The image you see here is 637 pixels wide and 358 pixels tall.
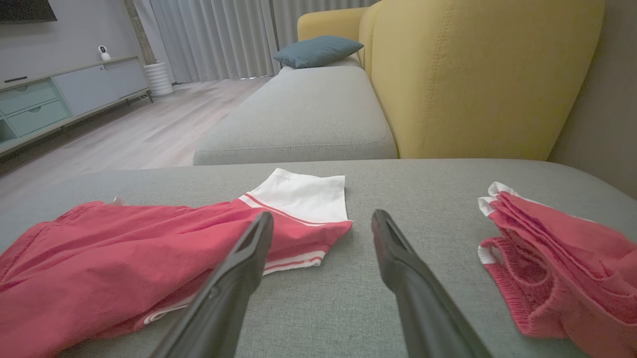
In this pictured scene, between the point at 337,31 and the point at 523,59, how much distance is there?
2.444 metres

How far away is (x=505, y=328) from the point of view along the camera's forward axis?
0.611 ft

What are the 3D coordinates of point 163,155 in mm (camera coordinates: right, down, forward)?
(-960, -269, 1500)

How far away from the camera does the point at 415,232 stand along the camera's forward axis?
0.892ft

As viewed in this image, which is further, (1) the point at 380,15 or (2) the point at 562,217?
(1) the point at 380,15

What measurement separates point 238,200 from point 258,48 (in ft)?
12.300

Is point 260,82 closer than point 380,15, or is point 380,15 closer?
point 380,15

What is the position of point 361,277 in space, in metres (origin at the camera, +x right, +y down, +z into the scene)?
(0.040, 0.075, 0.232)

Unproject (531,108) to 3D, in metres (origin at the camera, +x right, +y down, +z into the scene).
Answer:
(0.408, -0.173, 0.454)

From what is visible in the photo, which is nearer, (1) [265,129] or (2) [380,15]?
(1) [265,129]

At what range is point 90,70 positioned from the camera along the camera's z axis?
204.0 centimetres

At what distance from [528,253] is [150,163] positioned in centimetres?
170.1

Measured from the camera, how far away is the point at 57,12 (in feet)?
6.587

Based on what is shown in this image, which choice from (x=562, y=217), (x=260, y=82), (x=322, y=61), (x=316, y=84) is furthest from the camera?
(x=260, y=82)

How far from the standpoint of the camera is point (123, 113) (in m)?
2.481

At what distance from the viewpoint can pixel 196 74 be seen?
3.638 m

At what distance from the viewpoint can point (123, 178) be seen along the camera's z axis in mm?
477

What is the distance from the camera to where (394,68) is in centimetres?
70.4

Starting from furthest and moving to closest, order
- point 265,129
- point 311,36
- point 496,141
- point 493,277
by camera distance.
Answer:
point 311,36 → point 265,129 → point 496,141 → point 493,277

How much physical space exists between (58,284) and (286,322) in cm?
19.6

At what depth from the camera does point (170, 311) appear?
0.690 feet

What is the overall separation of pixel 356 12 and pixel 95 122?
2.784 metres

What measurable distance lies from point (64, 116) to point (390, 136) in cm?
256.6
